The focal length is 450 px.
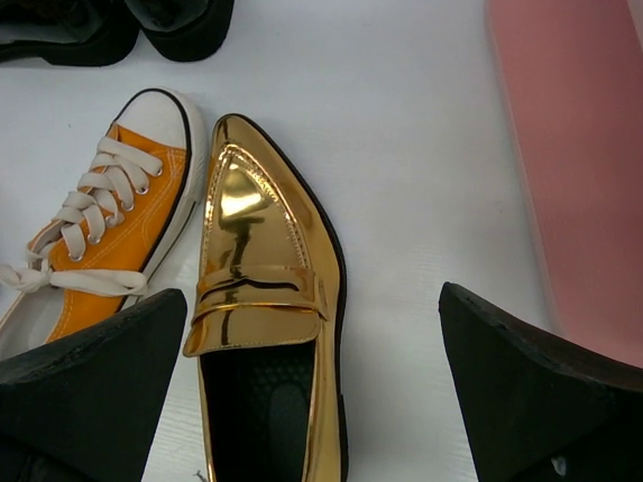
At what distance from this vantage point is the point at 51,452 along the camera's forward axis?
0.08 meters

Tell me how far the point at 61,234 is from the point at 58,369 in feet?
0.88

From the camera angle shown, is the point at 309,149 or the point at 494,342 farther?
the point at 309,149

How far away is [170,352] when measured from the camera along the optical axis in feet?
0.45

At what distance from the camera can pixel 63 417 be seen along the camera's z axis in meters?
0.08

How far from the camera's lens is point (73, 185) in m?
0.39

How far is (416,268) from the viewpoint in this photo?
1.091 feet

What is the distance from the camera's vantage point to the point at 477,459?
0.12m

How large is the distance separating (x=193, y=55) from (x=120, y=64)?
0.246 ft

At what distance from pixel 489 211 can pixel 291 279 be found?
0.16 metres

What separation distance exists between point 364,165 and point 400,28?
0.12m

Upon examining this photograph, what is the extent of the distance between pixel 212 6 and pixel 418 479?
0.39m

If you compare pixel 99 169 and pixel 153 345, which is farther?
pixel 99 169

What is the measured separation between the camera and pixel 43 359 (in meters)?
0.09

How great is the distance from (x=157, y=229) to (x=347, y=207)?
0.15 m

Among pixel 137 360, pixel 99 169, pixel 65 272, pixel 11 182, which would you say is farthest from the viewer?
pixel 11 182

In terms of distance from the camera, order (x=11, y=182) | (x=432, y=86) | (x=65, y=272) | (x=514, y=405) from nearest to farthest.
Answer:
(x=514, y=405)
(x=65, y=272)
(x=432, y=86)
(x=11, y=182)

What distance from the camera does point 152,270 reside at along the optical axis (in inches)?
13.70

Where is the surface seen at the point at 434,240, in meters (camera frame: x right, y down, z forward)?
(0.086, 0.000, 0.334)

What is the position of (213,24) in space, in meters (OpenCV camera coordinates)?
(-0.090, -0.182, 0.369)

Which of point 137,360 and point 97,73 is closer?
point 137,360

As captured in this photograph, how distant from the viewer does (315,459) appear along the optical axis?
0.785 ft

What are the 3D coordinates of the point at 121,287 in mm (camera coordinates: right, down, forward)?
(-145, 34, 321)
